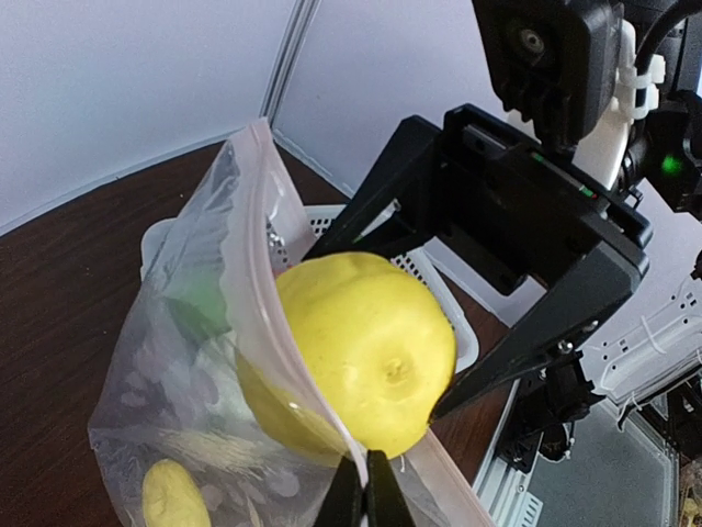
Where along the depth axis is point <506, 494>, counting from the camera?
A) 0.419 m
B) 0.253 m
A
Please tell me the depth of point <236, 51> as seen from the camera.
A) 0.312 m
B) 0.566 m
B
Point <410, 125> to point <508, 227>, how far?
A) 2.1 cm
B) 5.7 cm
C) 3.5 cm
B
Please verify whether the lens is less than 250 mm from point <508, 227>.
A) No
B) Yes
B
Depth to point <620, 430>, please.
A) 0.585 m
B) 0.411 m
A
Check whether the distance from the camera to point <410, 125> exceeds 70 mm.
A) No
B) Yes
B
